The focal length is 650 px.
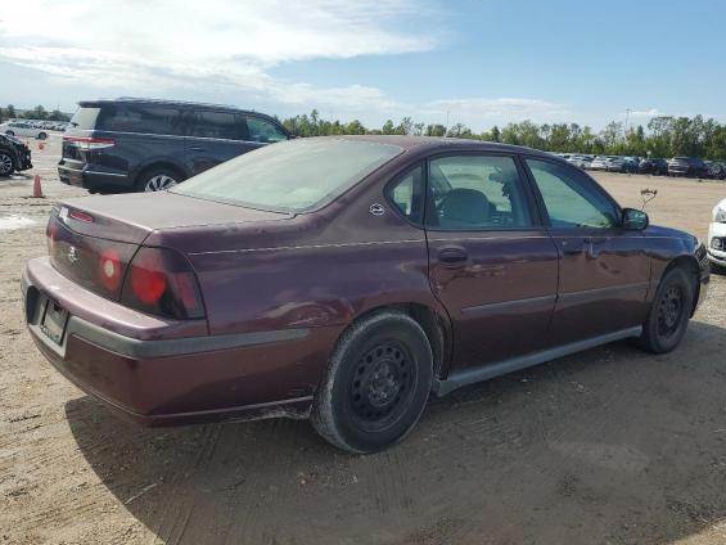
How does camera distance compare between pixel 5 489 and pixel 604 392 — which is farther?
pixel 604 392

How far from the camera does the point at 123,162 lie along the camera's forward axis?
9.82 metres

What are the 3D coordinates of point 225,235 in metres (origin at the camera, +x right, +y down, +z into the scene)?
(-0.58, -0.15, 2.72)

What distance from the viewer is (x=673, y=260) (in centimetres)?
507

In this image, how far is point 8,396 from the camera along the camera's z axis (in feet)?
12.0

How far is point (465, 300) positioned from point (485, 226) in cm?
48

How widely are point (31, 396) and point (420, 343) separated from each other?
2.25 metres

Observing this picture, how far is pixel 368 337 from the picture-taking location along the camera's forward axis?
10.1 feet

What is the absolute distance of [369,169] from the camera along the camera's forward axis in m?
3.35

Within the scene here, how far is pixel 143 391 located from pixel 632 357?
391 centimetres

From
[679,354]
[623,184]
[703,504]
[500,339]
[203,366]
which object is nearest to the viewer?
[203,366]

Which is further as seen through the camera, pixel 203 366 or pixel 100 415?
pixel 100 415

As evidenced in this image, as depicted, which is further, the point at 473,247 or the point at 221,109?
the point at 221,109

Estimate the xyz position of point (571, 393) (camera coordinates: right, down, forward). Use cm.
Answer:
(137, 80, 426)

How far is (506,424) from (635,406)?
38.7 inches

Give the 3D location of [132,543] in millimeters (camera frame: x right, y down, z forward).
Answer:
(-898, 1056, 2509)

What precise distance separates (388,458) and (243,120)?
28.7 feet

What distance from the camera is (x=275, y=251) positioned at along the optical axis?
2788mm

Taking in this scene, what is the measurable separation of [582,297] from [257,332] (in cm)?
242

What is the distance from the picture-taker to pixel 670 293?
5180 millimetres

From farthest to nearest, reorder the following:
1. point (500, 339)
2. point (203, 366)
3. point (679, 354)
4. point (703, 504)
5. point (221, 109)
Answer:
point (221, 109) → point (679, 354) → point (500, 339) → point (703, 504) → point (203, 366)

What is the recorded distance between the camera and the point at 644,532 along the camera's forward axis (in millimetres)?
2800

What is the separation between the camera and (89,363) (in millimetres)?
2703
